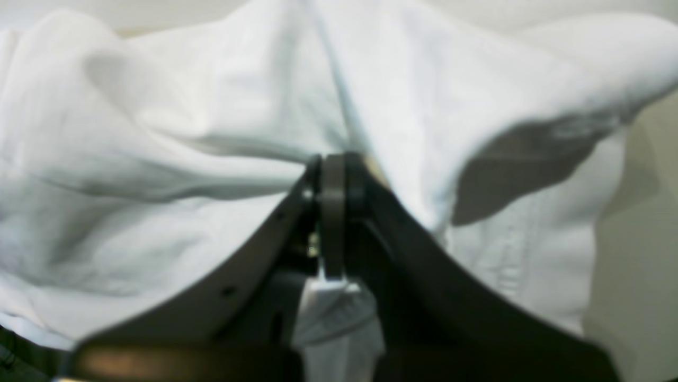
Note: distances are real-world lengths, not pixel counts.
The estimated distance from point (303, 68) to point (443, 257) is 9.2 centimetres.
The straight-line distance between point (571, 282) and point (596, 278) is 1.0 centimetres.
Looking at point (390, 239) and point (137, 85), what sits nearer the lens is point (390, 239).
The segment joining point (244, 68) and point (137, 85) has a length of 5.8 centimetres.
